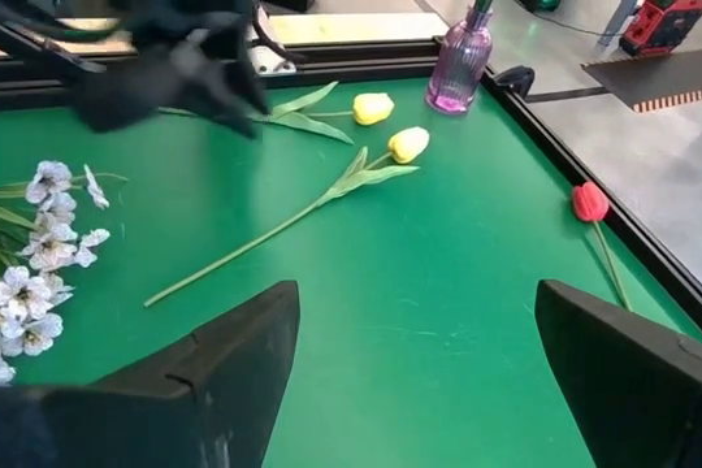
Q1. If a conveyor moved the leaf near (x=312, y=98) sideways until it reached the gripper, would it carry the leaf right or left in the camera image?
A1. right

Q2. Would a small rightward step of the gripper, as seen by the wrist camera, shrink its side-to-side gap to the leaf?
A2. no

